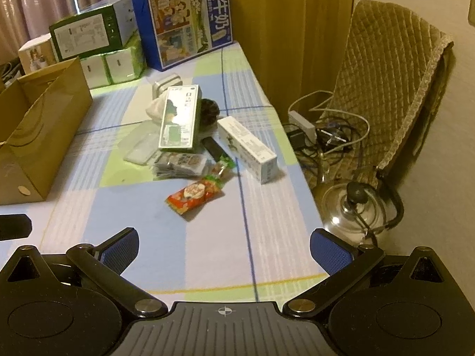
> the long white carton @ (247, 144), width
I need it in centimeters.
about 3.8 cm
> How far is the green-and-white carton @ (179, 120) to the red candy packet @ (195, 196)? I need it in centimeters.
about 14.0 cm
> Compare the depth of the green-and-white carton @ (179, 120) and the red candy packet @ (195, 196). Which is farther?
the green-and-white carton
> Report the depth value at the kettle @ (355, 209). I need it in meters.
about 0.476 m
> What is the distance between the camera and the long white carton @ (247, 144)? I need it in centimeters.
about 36.7 cm
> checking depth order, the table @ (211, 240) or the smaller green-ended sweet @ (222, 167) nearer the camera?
the table
